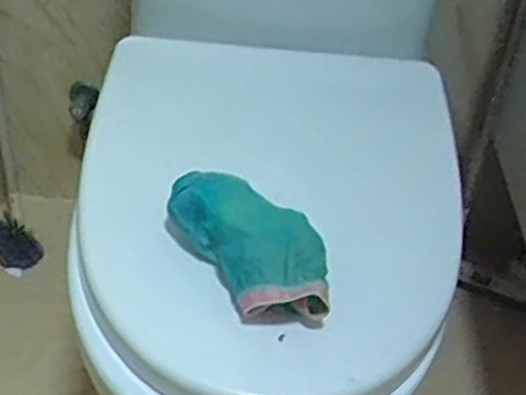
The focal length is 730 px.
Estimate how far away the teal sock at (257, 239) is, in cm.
57.9
